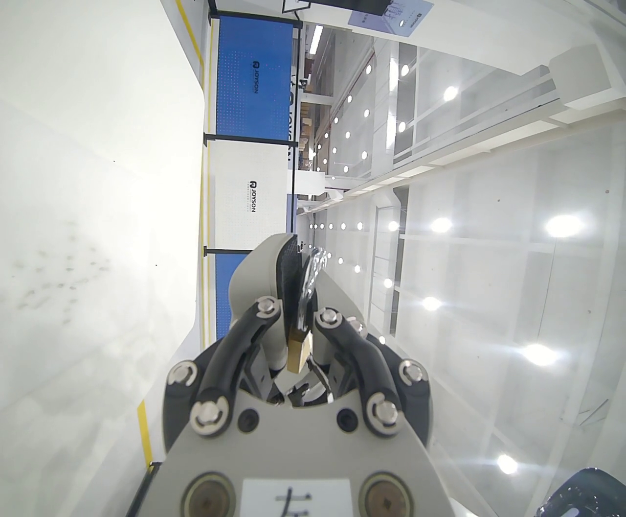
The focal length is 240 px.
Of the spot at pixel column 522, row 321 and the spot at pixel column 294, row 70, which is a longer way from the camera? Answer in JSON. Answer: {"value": "spot at pixel column 522, row 321"}
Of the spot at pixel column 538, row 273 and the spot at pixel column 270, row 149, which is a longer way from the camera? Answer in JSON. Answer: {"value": "spot at pixel column 538, row 273"}
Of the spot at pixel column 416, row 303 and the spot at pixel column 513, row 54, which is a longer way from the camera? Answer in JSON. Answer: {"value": "spot at pixel column 416, row 303"}
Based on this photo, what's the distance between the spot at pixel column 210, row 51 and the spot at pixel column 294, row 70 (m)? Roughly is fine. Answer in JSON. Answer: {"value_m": 1.1}
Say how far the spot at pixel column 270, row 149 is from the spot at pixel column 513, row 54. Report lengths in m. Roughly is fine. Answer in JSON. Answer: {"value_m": 3.4}
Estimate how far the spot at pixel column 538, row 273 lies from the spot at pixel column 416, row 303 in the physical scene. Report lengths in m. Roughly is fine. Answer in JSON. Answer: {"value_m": 2.5}
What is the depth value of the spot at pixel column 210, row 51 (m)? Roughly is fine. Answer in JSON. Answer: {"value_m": 2.7}
